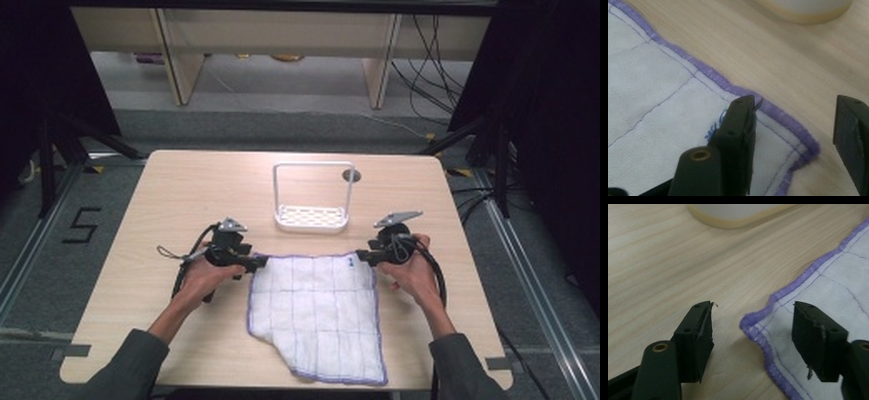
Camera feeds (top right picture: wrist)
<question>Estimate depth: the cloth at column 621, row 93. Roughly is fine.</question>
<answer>Around 16 cm.</answer>
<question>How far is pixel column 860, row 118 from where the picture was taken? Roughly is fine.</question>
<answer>Around 7 cm.</answer>
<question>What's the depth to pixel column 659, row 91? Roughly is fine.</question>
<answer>Around 15 cm.</answer>
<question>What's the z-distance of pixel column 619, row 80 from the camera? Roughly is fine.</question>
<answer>Around 16 cm.</answer>
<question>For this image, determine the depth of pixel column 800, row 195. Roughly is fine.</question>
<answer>Around 11 cm.</answer>
